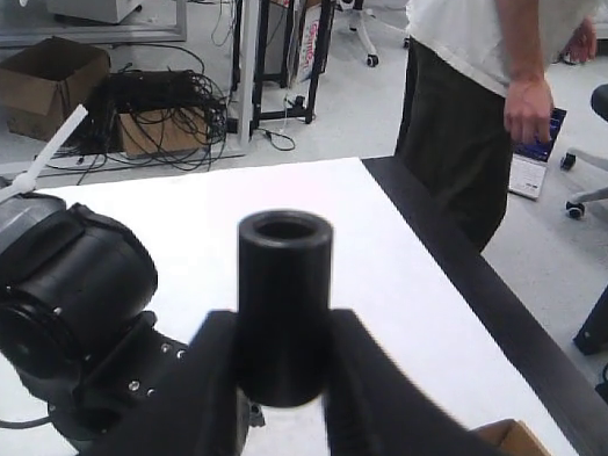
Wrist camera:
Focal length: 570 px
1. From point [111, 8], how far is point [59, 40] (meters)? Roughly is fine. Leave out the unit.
0.8
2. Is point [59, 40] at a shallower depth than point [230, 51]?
yes
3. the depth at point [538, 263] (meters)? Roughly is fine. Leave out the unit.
1.9
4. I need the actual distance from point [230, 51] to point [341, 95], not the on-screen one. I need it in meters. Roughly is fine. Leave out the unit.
0.7
